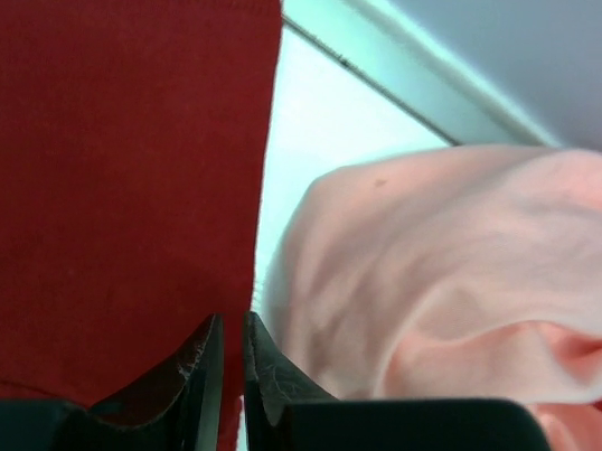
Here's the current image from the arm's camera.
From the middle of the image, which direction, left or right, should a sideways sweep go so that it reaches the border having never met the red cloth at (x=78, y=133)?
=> right
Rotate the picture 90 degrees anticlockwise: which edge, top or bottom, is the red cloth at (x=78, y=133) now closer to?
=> bottom
